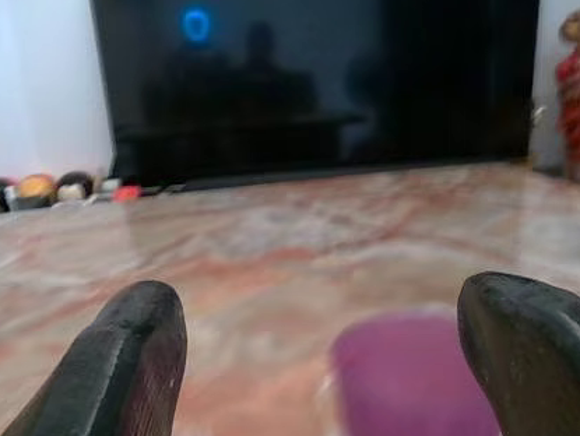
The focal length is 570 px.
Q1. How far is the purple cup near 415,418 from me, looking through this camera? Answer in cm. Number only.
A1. 20.6

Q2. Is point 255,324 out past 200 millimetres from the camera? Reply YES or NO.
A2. YES.

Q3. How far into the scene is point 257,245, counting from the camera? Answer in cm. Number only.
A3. 65.7

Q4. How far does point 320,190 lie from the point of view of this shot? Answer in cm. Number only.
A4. 90.3

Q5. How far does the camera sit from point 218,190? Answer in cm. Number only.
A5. 95.9

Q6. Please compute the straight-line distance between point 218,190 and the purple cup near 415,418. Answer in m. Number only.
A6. 0.780

